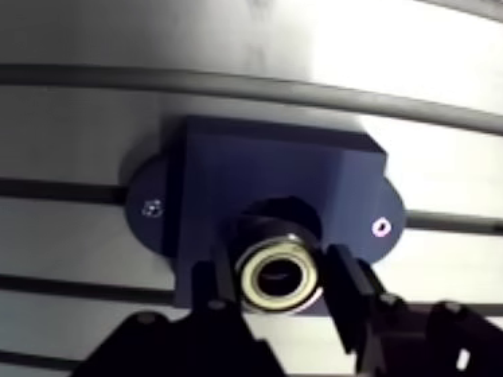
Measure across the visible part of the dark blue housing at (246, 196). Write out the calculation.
Real size ≈ 10.3 cm
Endpoints: (129, 224), (384, 165)
Size in the image = √((384 - 129)² + (224 - 165)²) = 262 px
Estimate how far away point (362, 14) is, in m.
0.180
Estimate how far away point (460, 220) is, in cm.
22.7
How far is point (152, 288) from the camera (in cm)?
24.3
